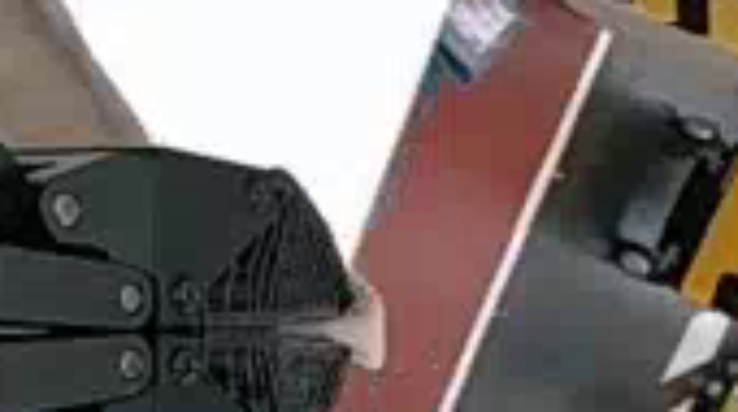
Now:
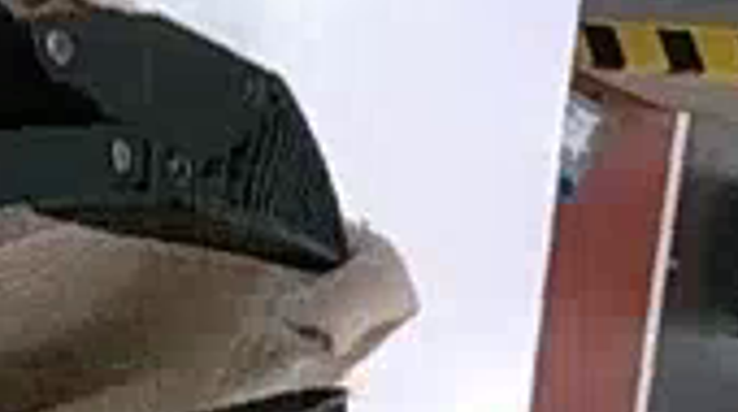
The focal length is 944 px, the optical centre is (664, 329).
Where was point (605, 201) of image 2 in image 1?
[504, 95]
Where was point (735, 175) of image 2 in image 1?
[644, 100]
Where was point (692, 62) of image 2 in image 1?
out of view
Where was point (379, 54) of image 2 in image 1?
out of view
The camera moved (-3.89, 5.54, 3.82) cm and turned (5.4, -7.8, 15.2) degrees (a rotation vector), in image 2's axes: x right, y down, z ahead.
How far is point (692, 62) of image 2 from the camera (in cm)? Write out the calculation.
Match in image 1: out of view, so can't triangulate
Depth ≈ 207.0 cm
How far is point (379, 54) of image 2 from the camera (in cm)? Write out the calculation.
Match in image 1: out of view, so can't triangulate
Depth ≈ 42.8 cm
